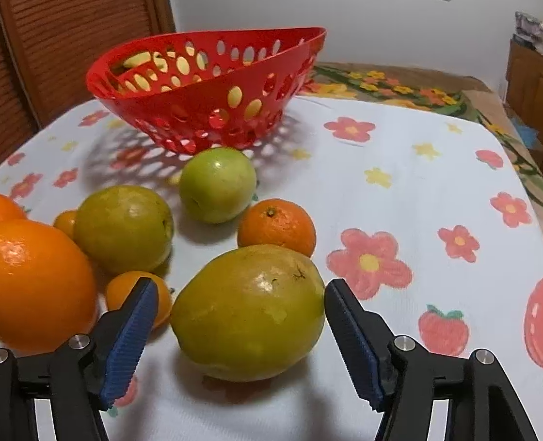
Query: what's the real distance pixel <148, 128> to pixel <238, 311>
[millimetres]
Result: roughly 188 mm
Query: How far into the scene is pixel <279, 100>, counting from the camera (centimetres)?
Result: roughly 23.8 cm
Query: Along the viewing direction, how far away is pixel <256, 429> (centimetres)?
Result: roughly 11.7 cm
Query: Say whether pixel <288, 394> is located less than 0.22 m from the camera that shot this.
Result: yes
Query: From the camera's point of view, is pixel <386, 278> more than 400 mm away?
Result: no
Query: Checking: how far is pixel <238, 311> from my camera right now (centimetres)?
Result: roughly 10.3 cm
